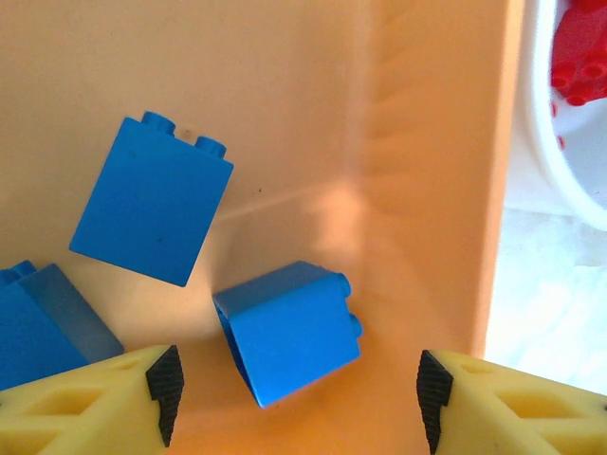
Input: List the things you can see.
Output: Blue toy bricks, an orange tub, a white container, red toy bricks and yellow gripper fingers.
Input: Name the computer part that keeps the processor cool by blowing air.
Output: The fan.
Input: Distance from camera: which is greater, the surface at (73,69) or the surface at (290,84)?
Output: surface at (290,84)
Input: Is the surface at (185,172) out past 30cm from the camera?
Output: No
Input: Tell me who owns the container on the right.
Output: I can't tell from the photo.
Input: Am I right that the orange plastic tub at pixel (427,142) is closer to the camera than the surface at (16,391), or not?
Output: No
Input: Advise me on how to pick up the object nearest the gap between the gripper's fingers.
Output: Grip it firmly by opposite sides.
